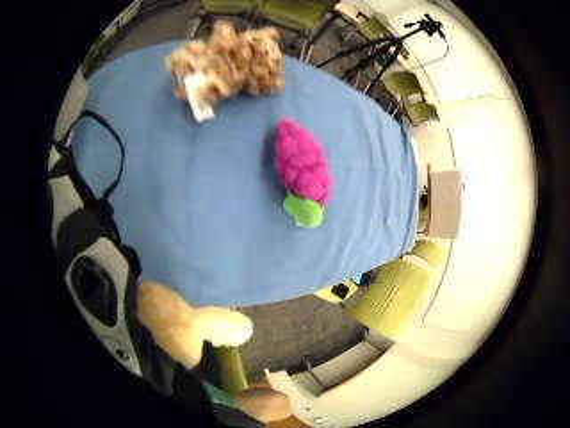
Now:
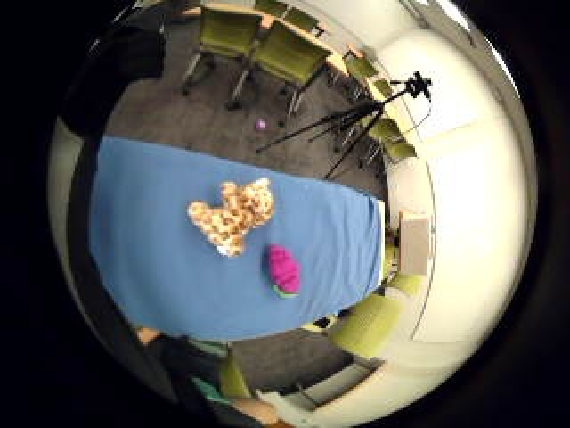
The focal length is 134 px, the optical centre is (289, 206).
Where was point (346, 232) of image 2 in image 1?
[382, 150]
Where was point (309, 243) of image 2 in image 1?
[337, 142]
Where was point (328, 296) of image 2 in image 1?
[364, 240]
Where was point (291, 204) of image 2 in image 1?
[308, 88]
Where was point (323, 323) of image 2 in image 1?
[341, 292]
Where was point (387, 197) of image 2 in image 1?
hidden
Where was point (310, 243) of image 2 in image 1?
[340, 143]
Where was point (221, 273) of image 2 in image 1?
[196, 162]
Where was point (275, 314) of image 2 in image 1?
[287, 255]
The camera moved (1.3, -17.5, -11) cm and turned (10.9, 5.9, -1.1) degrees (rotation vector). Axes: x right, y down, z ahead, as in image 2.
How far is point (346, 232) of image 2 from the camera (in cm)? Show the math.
Match in image 1: (382, 150)
Lens distortion: too large to triangulate
Depth ≈ 44.3 cm
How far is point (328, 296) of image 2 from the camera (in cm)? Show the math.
Match in image 1: (364, 240)
Lens distortion: too large to triangulate
Depth ≈ 38.3 cm
